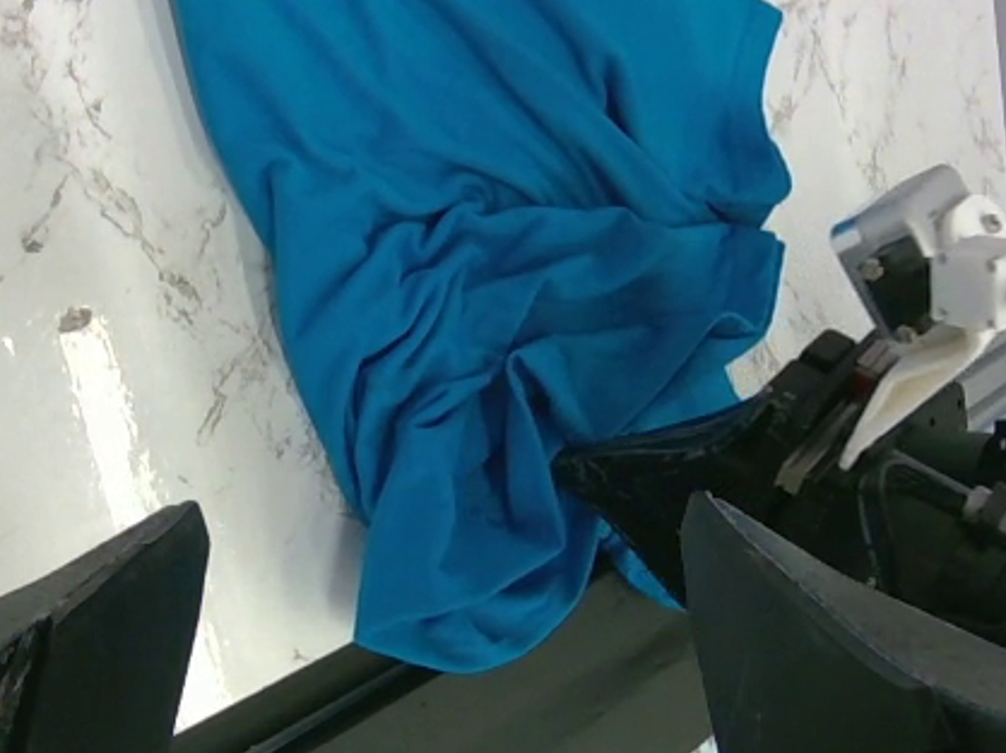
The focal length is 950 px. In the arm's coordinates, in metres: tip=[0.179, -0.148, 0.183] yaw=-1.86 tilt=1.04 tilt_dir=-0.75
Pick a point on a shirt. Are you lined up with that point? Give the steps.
Shirt: at (484, 181)
Going straight down, the gripper lands at: (97, 464)
Error right in the image ≈ 0.145 m
Error up in the image ≈ 0.105 m
Image right, in the arm's axes = (cos(yaw), sin(yaw)) = (cos(-1.86), sin(-1.86)) = (-0.285, -0.958)
Image up, in the arm's axes = (-sin(yaw), cos(yaw)) = (0.958, -0.285)
Move = error right * image right + error up * image up = 0.145 * (-0.285, -0.958) + 0.105 * (0.958, -0.285) = (0.059, -0.169) m
Goal = tip + move = (0.179, -0.148) + (0.059, -0.169) = (0.238, -0.317) m
Distance to move = sqrt(0.059^2 + (-0.169)^2) = 0.179 m
Lined up (within 0.02 m)? 0.179 >= 0.02, so no
